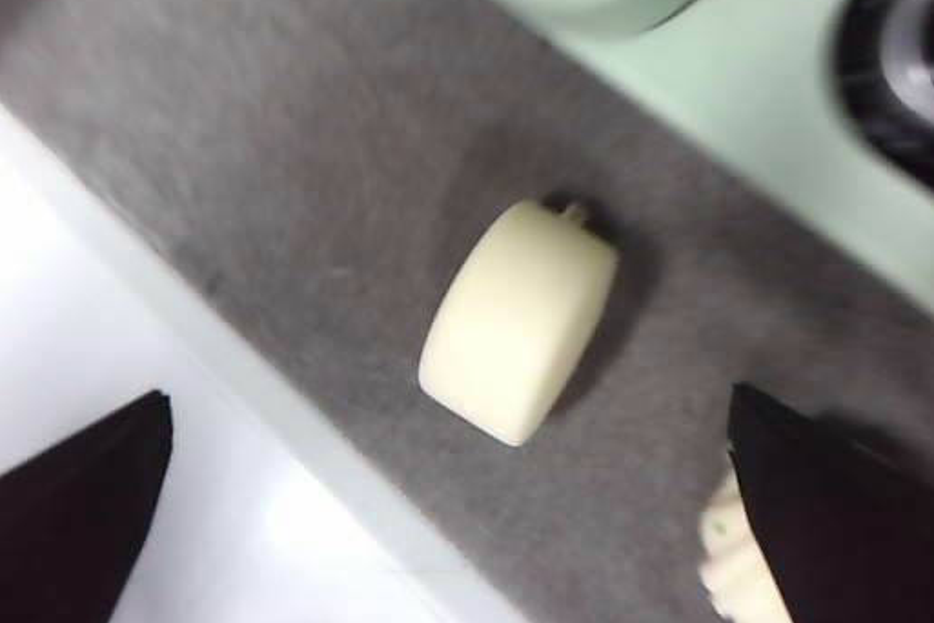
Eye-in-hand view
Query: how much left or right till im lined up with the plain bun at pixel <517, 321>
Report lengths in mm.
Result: Right by 17 millimetres.
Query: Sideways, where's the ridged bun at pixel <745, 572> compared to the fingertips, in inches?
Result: Right by 3.0 inches.
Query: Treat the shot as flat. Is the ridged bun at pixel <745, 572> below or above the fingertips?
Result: Below.
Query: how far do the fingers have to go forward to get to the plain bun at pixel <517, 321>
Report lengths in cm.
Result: 8.5 centimetres.
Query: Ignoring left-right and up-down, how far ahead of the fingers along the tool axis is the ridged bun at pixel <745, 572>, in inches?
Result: 2.4 inches.
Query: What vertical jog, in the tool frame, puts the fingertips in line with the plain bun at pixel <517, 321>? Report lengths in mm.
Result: Down by 30 millimetres.
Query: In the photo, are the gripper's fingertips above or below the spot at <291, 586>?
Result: Above.
